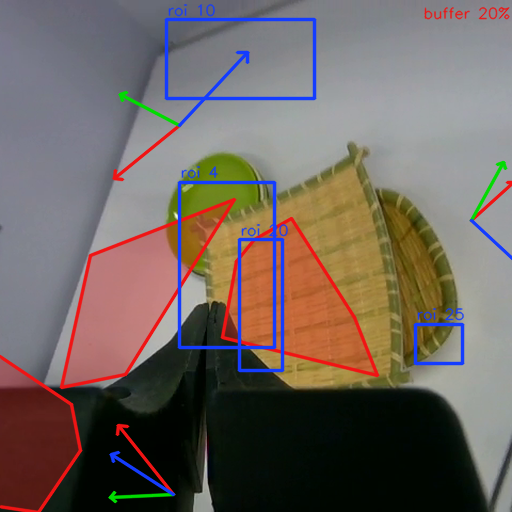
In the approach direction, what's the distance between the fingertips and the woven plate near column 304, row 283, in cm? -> About 16.7 cm along the axis.
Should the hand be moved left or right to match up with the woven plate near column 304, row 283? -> I'd say right.
